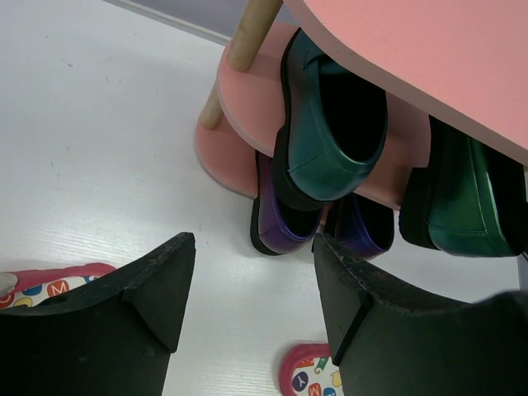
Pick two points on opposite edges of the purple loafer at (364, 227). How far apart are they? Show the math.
Actual span ≈ 11.2 cm
Endpoints: (329, 210), (392, 241)
Span in the image = √((392 − 329)² + (241 − 210)²) = 70 px
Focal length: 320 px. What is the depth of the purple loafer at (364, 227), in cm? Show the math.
Depth = focal length × actual span / span in the image = 320 × 11.2 / 70 = 51.2 cm
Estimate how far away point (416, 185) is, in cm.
36.1
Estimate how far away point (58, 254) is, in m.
0.428
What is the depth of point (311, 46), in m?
0.331
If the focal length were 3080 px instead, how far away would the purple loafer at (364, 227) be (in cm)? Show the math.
Depth = focal length × actual span / span in the image = 3080 × 11.2 / 70 = 492.8 cm
